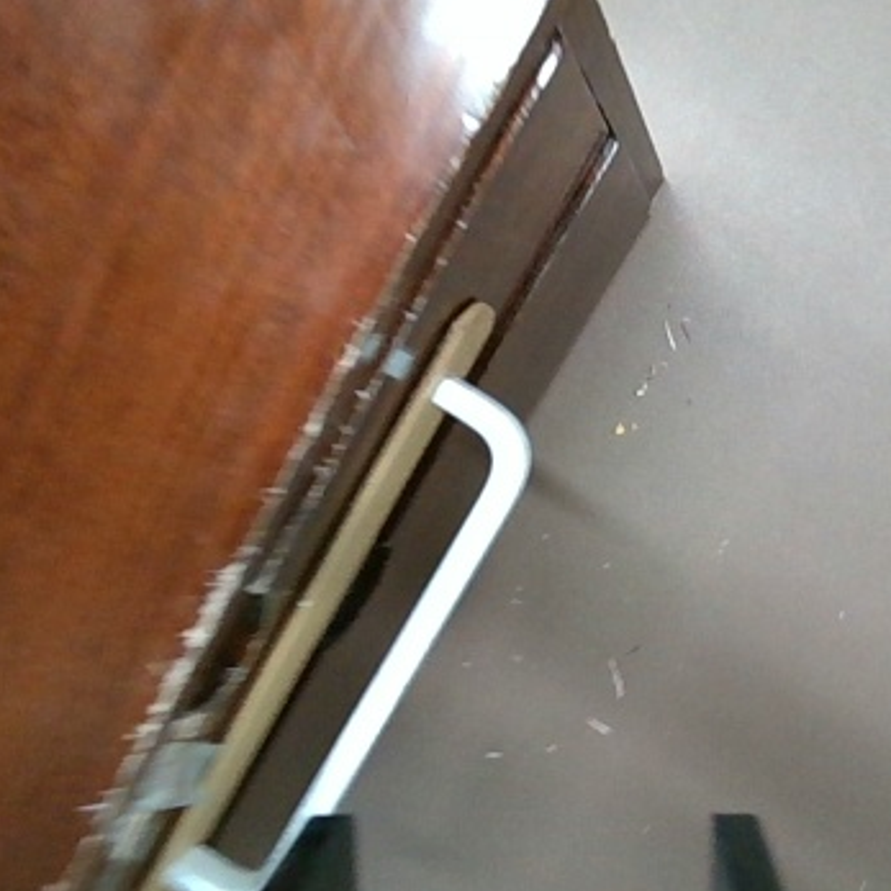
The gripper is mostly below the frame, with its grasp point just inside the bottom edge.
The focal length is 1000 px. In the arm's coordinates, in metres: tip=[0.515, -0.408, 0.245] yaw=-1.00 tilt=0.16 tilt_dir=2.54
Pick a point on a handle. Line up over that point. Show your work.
Handle: at (206, 879)
Spot straight below the gripper: (657, 559)
Gap right in the picture ≈ -0.113 m
Gap up in the picture ≈ -0.058 m
Picture right, in the arm's axes = (cos(yaw), sin(yaw)) = (cos(-1.00), sin(-1.00)) = (0.540, -0.841)
Picture up, in the arm's axes = (-sin(yaw), cos(yaw)) = (0.841, 0.540)
Move = gap right × picture right + gap up × picture up = -0.113 × (0.540, -0.841) + (-0.058) × (0.841, 0.540) = (-0.110, 0.064) m
Target = tip + move = (0.515, -0.408) + (-0.110, 0.064) = (0.405, -0.344) m
Distance to move = √((-0.110)² + 0.064²) = 0.127 m
Lined up before the move (within 0.02 m)? 0.127 ≥ 0.02, so no
